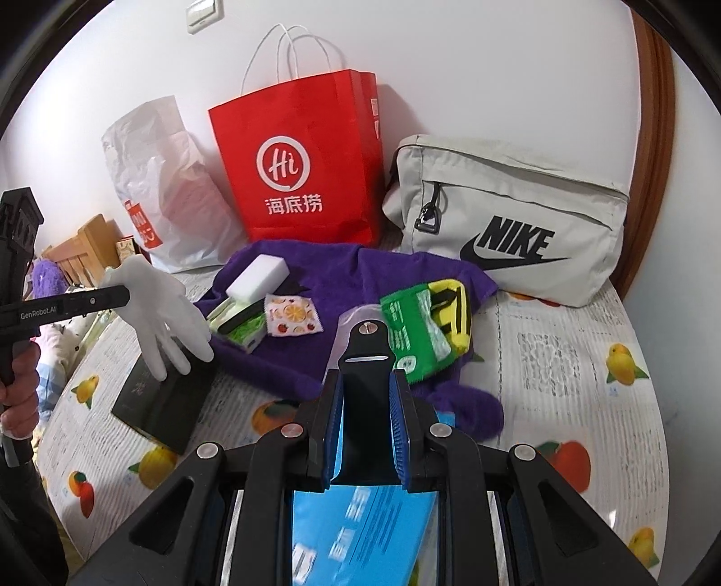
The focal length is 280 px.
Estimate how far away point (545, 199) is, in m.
0.265
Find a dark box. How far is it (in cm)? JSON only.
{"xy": [166, 406], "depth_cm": 19.8}
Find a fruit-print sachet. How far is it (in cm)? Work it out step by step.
Pixel: (292, 316)
Edge pixels: (266, 316), (317, 314)
Size in the image = √((317 - 266)² + (316 - 314)²) = 51 px
Real size ≈ 6.1 cm
Distance = focal length × real size / size in the image = 280 × 6.1 / 51 = 33.5 cm
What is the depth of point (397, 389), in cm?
10.3
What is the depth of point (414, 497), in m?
0.135
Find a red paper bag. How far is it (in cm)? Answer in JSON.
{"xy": [297, 162], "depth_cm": 33.4}
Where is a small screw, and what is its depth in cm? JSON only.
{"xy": [368, 328], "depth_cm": 15.2}
